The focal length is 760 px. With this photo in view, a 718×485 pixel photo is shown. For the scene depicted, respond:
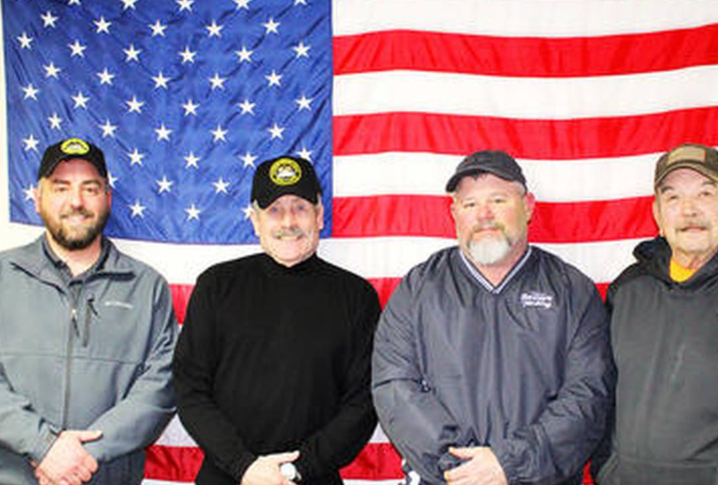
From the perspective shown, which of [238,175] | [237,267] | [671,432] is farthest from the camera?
[238,175]

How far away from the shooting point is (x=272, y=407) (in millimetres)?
2589

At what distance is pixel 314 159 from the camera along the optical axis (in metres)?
3.32

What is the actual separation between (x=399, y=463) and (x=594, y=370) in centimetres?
114

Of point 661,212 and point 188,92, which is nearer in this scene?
point 661,212

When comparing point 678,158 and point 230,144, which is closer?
point 678,158

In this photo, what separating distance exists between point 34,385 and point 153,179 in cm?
106

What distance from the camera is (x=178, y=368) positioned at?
8.82ft

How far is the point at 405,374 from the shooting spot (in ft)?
7.94

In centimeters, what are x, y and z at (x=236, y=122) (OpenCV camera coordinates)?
(-54, -53, 339)

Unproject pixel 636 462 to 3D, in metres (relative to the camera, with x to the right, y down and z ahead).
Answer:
(0.84, 0.67, 2.23)

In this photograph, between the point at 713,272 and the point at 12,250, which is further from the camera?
the point at 12,250

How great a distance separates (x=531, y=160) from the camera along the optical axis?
3.23 meters

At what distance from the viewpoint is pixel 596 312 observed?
2.48m

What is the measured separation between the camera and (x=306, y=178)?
9.44 feet

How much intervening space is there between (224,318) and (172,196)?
0.91m

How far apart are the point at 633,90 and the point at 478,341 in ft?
4.90

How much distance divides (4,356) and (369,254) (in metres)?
1.44

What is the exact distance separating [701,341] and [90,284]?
7.03ft

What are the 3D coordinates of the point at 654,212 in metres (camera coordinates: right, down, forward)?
(1.03, -0.10, 2.58)

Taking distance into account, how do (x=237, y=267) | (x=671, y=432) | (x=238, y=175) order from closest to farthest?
1. (x=671, y=432)
2. (x=237, y=267)
3. (x=238, y=175)

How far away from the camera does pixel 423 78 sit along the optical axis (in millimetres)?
3276

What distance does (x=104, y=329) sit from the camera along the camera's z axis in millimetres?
2822
